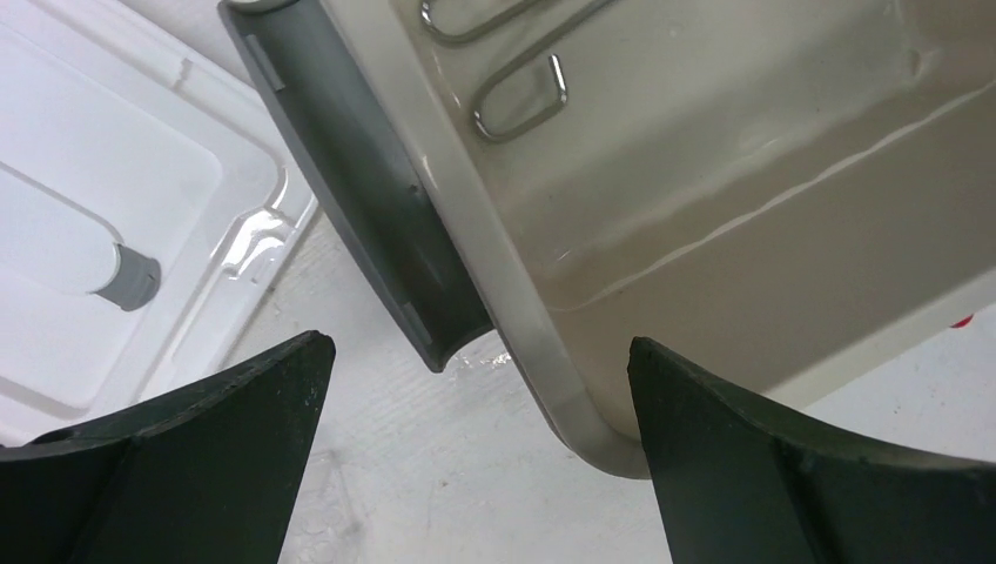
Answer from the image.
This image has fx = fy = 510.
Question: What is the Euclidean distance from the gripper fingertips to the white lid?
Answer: 7.4in.

